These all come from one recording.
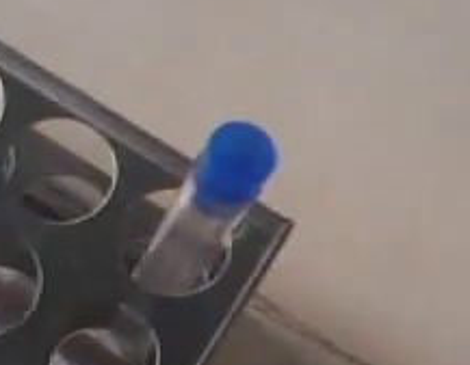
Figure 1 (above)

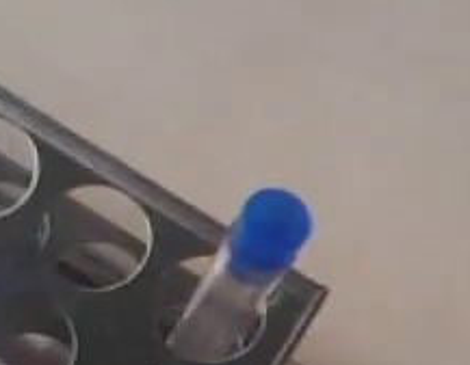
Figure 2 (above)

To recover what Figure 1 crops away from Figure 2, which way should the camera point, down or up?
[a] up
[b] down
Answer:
[a] up
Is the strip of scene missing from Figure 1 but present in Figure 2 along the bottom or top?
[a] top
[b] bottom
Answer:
[a] top
